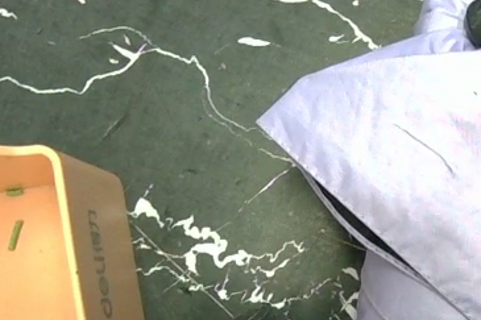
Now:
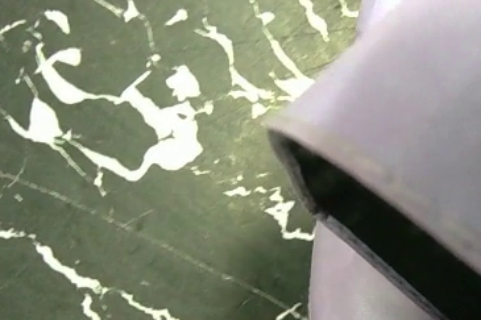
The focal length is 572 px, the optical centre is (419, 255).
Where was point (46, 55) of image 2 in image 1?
[346, 297]
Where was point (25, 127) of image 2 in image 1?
out of view
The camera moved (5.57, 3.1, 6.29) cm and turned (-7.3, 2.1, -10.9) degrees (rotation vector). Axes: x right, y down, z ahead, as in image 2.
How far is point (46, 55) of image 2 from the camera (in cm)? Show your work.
Same point in image 1: (346, 297)
Lens distortion: too large to triangulate
Depth ~ 13.2 cm
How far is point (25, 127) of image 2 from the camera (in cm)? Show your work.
Same point in image 1: out of view, so can't triangulate
Depth ~ 13.4 cm
